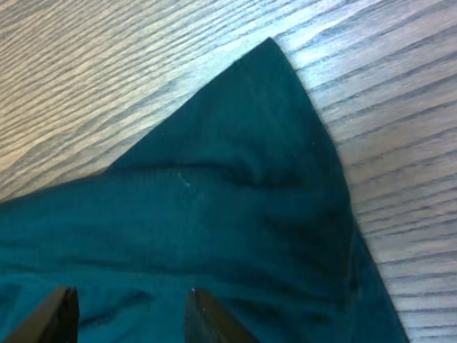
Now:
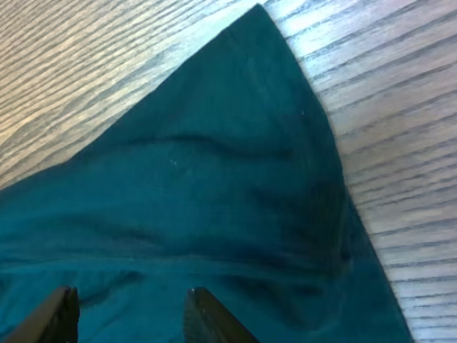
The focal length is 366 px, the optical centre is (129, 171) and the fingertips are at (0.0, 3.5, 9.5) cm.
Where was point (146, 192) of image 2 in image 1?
[156, 215]
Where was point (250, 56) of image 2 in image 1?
[262, 87]
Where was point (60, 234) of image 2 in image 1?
[68, 245]
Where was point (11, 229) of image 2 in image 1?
[17, 238]
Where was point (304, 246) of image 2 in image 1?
[312, 273]
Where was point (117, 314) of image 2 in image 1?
[124, 334]
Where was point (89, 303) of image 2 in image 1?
[95, 322]
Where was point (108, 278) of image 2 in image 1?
[116, 297]
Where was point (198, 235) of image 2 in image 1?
[208, 256]
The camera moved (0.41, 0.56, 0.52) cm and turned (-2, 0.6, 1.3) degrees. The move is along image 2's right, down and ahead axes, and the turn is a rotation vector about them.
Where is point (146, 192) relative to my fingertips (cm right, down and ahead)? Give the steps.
Match in image 1: (156, 215)
Lens distortion: small
With the camera's turn undone = (156, 215) rotated by (2, -0.6, -1.3) degrees = (153, 201)
Disparity in y = 201 - 192 = 9 px, too small to triangulate
Depth ≈ 21.4 cm
Right of the camera = (x - centre x) * depth / focal length = (146 - 129) * 21.4 / 366 = 1.0 cm
Down from the camera = (y - centre y) * depth / focal length = (192 - 171) * 21.4 / 366 = 1.2 cm
Offset = (right, down, depth) - fingertips = (1.0, 1.2, 21.4) - (0.0, 3.5, 9.5) = (1.0, -2.3, 11.9) cm
Between the fingers? no
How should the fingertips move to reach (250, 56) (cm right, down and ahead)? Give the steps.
Match in image 1: (262, 87)
Lens distortion: small
With the camera's turn undone = (262, 87) rotated by (2, -0.6, -1.3) degrees = (257, 71)
Disparity in y = 71 - 56 = 15 px
Pixels from centre = 71 - 171 = -100 px
Depth = (focal length * move down - pixels from centre * move ahead) / disparity = (366 * 0.56 - (-100) * 0.52) / 15 = (204.96 - (-52)) / 15 = 256.96 / 15 = 17.1 cm
Right of the camera = (x - centre x) * depth / focal length = (250 - 129) * 17.1 / 366 = 5.7 cm
Down from the camera = (y - centre y) * depth / focal length = (56 - 171) * 17.1 / 366 = -5.4 cm
Offset = (right, down, depth) - fingertips = (5.7, -5.4, 17.1) - (0.0, 3.5, 9.5) = (5.7, -8.9, 7.6) cm
Between the fingers? no
